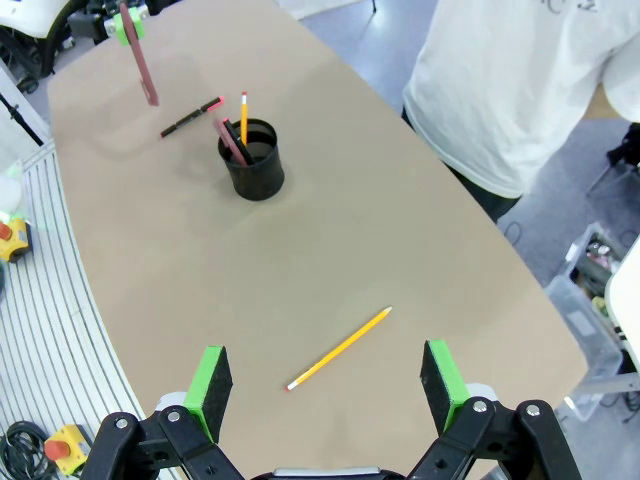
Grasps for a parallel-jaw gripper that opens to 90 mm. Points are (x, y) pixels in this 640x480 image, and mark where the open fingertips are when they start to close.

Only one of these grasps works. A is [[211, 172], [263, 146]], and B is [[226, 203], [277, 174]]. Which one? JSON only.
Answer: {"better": "A", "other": "slips"}

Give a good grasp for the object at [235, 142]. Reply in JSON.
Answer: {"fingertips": [[209, 166], [263, 141]]}

